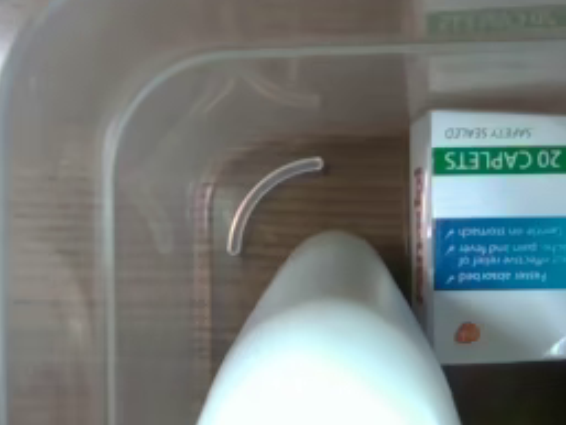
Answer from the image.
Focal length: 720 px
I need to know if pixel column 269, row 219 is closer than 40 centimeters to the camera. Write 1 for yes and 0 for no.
1

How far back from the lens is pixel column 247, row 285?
17.4 centimeters.

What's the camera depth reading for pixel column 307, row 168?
17.4 centimeters.

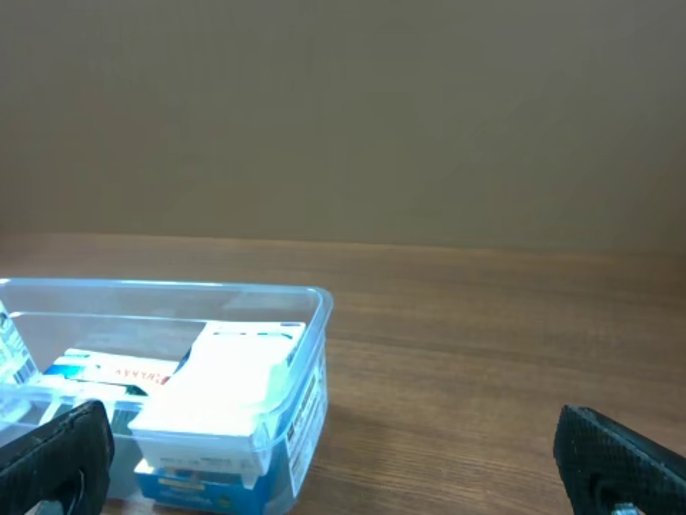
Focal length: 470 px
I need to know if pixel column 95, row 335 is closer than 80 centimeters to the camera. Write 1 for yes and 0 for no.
1

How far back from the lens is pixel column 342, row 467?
31.6 centimeters.

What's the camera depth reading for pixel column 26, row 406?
27.2 centimeters.

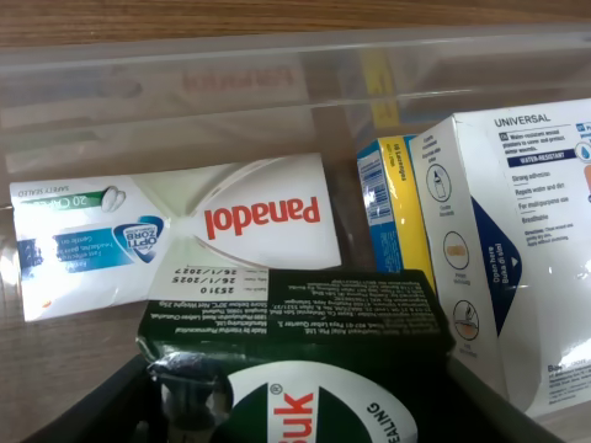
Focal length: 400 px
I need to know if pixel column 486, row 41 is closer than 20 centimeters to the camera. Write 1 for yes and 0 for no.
1

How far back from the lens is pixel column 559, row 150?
13.8 centimeters.

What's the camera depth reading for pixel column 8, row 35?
17.9 centimeters.

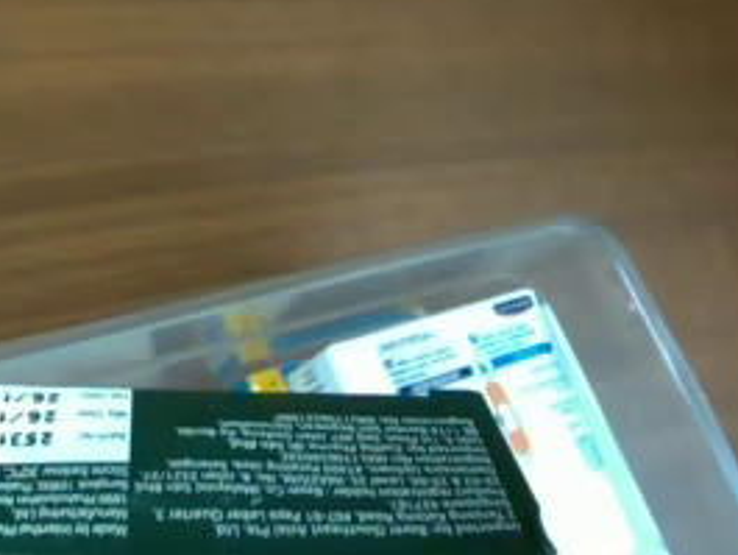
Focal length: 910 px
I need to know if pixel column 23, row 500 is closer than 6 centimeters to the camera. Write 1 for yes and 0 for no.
0

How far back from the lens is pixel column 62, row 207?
32.5 centimeters.

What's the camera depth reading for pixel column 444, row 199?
41.6 centimeters.

